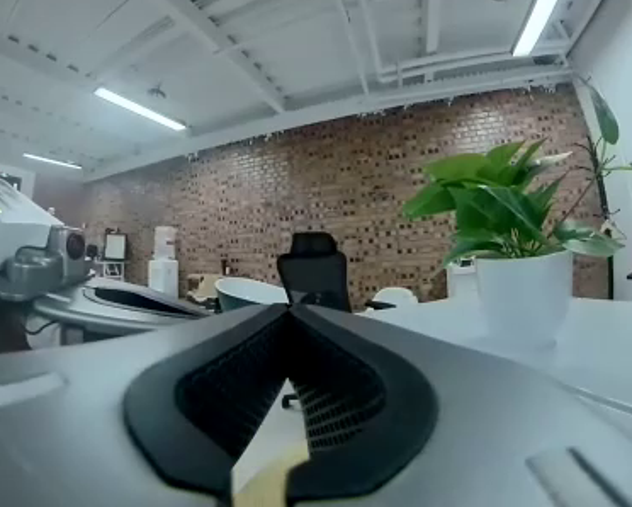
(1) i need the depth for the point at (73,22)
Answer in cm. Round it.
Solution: about 104 cm
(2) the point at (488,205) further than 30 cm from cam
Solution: no
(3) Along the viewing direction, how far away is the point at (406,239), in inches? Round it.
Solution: about 98 in
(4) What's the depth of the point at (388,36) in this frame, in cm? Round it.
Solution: about 181 cm
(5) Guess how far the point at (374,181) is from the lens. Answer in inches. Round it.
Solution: about 100 in
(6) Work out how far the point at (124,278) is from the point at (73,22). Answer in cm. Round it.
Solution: about 399 cm
